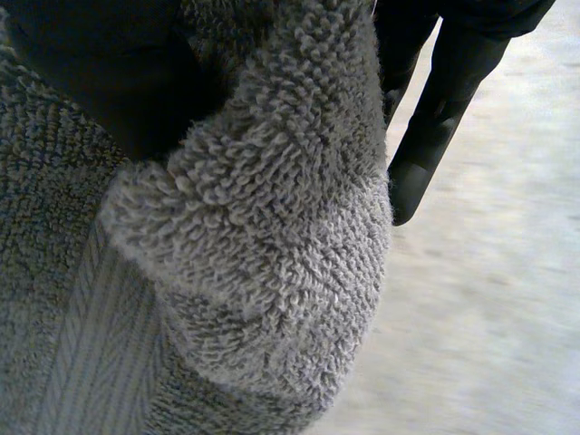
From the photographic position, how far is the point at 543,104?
64.4 centimetres

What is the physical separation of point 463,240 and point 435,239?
0.151ft

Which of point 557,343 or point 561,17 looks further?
point 561,17

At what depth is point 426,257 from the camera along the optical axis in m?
0.547

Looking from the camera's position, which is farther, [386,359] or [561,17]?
[561,17]

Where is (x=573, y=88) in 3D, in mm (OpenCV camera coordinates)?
(534, -235, 659)

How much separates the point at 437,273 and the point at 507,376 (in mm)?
170

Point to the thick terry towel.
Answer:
[253, 255]

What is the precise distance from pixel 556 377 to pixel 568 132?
0.416m

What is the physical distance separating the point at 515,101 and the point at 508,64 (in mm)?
79

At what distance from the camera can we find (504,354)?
0.514 metres

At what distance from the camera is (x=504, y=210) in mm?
579

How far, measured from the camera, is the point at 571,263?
0.562 metres

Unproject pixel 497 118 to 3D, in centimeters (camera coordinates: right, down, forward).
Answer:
(37.5, -17.1, 62.8)

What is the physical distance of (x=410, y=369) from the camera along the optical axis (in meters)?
0.500

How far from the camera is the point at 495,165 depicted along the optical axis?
0.601 metres

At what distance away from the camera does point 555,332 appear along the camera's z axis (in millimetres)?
529
